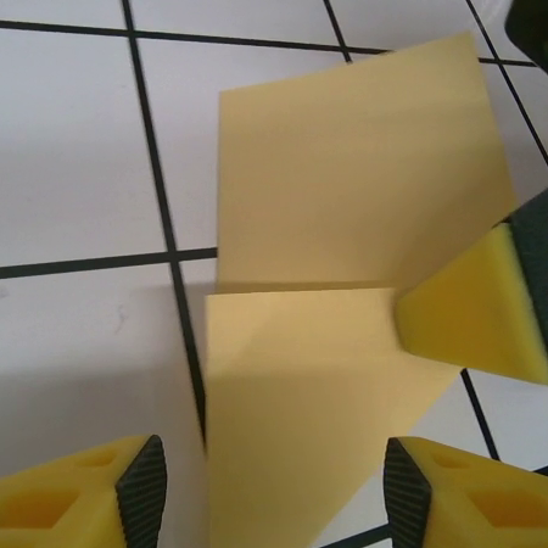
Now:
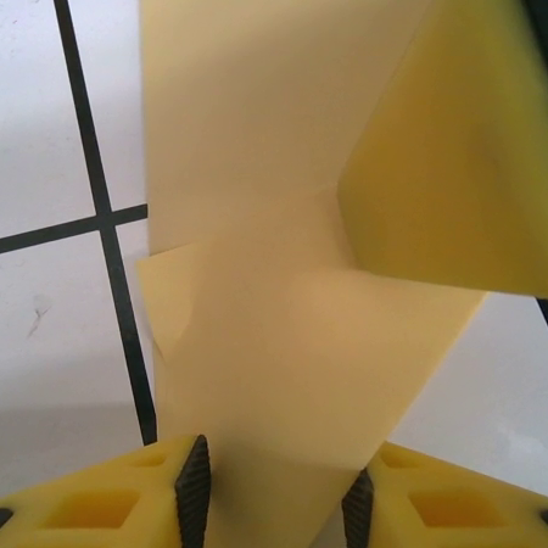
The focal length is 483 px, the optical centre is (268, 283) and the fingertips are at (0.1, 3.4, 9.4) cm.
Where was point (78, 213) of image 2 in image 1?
[153, 248]
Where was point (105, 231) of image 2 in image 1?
[173, 264]
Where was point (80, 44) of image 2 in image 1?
[156, 125]
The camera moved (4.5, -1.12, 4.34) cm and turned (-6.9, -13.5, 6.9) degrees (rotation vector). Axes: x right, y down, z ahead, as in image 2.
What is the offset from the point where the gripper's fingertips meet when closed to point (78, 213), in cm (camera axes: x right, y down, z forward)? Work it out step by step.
Match in image 1: (153, 248)
Lens distortion: small
Without the rotation = (153, 248) rotated by (6.9, 13.5, -6.9) degrees = (261, 198)
Shift in x = 261 - 78 = 183 px
Pixels from centre = 261 - 268 = -7 px
Depth = (focal length * move right - pixels from centre * move ahead) / shift = (483 * 4.5 - (-7) * 4.34) / 183 = (2173.5 - (-30.38)) / 183 = 2203.88 / 183 = 12.0 cm
Right of the camera = (x - centre x) * depth / focal length = (78 - 268) * 12.0 / 483 = -4.7 cm
Down from the camera = (y - centre y) * depth / focal length = (213 - 283) * 12.0 / 483 = -1.7 cm
From the fingertips = (right, down, depth) - fingertips = (-4.7, -1.7, 12.0) - (0.1, 3.4, 9.4) = (-4.8, -5.1, 2.6) cm
Between the fingers? no
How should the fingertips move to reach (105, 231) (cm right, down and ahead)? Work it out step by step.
Match in image 1: (173, 264)
Lens distortion: small
Without the rotation = (173, 264) rotated by (6.9, 13.5, -6.9) degrees = (282, 211)
Shift in x = 282 - 105 = 177 px
Pixels from centre = 282 - 268 = 14 px
Depth = (focal length * move right - pixels from centre * move ahead) / shift = (483 * 4.5 - 14 * 4.34) / 177 = (2173.5 - 60.76) / 177 = 2112.74 / 177 = 11.9 cm
Right of the camera = (x - centre x) * depth / focal length = (105 - 268) * 11.9 / 483 = -4.0 cm
Down from the camera = (y - centre y) * depth / focal length = (231 - 283) * 11.9 / 483 = -1.3 cm
From the fingertips = (right, down, depth) - fingertips = (-4.0, -1.3, 11.9) - (0.1, 3.4, 9.4) = (-4.1, -4.7, 2.5) cm
Between the fingers? no
